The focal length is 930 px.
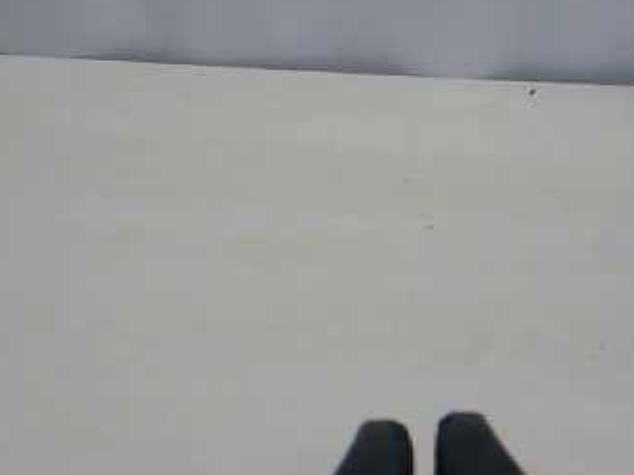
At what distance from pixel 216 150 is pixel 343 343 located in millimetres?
206

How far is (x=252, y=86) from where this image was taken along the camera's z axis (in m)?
0.683

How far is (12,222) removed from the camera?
0.516 m

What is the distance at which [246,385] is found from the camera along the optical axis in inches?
16.14

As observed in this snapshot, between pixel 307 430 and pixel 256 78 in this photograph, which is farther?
pixel 256 78

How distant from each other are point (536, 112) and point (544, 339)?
10.34 inches

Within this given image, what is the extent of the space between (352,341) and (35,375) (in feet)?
0.462

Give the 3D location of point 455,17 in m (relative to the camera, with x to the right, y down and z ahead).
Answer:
(0.104, -0.165, 0.703)

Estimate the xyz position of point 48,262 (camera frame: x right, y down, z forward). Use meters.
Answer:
(-0.136, 0.013, 0.487)

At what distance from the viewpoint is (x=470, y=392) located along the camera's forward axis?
1.341 ft

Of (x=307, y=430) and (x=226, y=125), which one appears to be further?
(x=226, y=125)

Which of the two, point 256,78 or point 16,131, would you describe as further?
point 256,78

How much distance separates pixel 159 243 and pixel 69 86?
0.214m

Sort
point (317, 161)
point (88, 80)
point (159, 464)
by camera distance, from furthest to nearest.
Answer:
point (88, 80), point (317, 161), point (159, 464)

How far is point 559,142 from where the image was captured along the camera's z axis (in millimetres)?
621

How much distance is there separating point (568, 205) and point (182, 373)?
26.1cm

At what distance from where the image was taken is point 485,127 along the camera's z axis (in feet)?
2.098

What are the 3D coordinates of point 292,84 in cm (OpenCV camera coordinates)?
(-1.8, -11.2, 69.0)

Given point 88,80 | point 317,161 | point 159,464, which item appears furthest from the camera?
point 88,80

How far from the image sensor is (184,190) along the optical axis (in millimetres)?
552

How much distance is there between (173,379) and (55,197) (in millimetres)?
174

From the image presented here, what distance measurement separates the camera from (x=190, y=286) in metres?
0.471

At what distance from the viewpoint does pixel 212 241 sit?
1.668 feet
